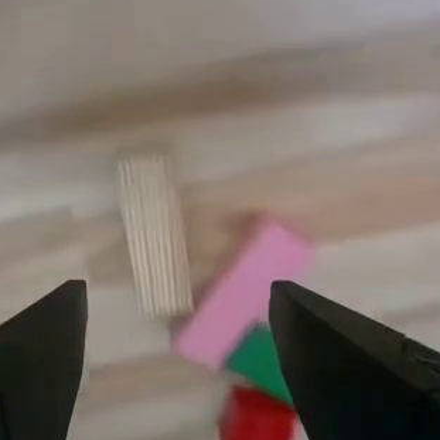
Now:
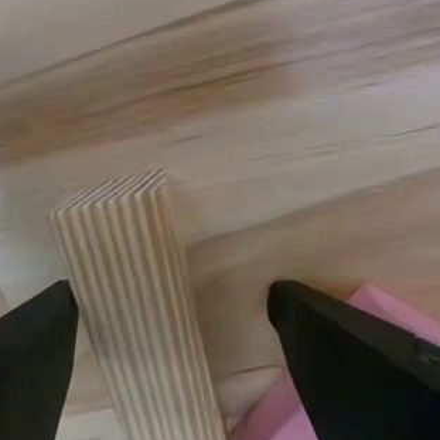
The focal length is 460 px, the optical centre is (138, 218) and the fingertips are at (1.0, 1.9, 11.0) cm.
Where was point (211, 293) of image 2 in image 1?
[191, 214]
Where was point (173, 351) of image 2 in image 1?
[169, 249]
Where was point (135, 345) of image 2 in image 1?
[149, 244]
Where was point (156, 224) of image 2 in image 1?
[167, 174]
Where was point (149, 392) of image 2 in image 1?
[153, 268]
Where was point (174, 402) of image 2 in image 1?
[169, 270]
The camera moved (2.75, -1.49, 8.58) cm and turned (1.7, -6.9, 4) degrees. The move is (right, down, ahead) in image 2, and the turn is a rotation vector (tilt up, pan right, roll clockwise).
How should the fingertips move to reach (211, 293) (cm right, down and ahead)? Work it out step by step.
In image 1: (191, 214)
Lens distortion: small
Without the rotation = (191, 214) rotated by (-1.7, 6.9, -4) degrees = (248, 222)
Disparity in y = 222 − 293 = -71 px
Pixels from centre = 222 − 218 = 4 px
Depth = (focal length × move down − pixels from centre × move ahead) ÷ disparity = (460 × (-1.49) − 4 × 8.58) ÷ (-71) = (-685.4 − 34.32) ÷ (-71) = -719.72 ÷ (-71) = 10.1 cm
Right of the camera = (x − centre x) × depth ÷ focal length = (211 − 138) × 10.1 ÷ 460 = 1.6 cm
Down from the camera = (y − centre y) × depth ÷ focal length = (293 − 218) × 10.1 ÷ 460 = 1.6 cm
From the fingertips = (right, down, depth) − fingertips = (1.6, 1.6, 10.1) − (1.0, 1.9, 11.0) = (0.6, -0.3, -0.9) cm
Between the fingers? yes
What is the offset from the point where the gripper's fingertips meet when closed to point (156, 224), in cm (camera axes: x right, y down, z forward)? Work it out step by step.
In image 1: (167, 174)
Lens distortion: small
Without the rotation = (167, 174) rotated by (-1.7, 6.9, -4) degrees = (220, 183)
Disparity in x = 220 − 156 = 64 px
Pixels from centre = 220 − 138 = 82 px
Depth = (focal length × move right − pixels from centre × move ahead) ÷ disparity = (460 × 2.75 − 82 × 8.58) ÷ 64 = (1265 − 703.56) ÷ 64 = 561.44 ÷ 64 = 8.8 cm
Right of the camera = (x − centre x) × depth ÷ focal length = (156 − 138) × 8.8 ÷ 460 = 0.3 cm
Down from the camera = (y − centre y) × depth ÷ focal length = (224 − 218) × 8.8 ÷ 460 = 0.1 cm
From the fingertips = (right, down, depth) − fingertips = (0.3, 0.1, 8.8) − (1.0, 1.9, 11.0) = (-0.7, -1.8, -2.2) cm
Between the fingers? no
